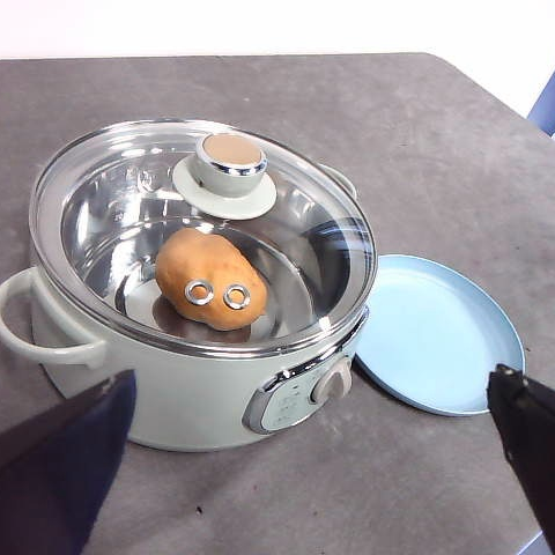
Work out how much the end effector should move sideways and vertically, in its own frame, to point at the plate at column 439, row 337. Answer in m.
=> 0.130 meters right, 0.177 meters down
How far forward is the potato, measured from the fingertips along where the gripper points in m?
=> 0.245 meters
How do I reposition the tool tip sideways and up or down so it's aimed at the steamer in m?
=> 0.073 meters left, 0.103 meters down
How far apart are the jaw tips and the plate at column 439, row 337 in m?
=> 0.435 meters
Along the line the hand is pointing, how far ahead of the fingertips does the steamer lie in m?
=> 0.157 meters
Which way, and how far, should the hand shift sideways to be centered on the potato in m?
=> 0.076 meters left
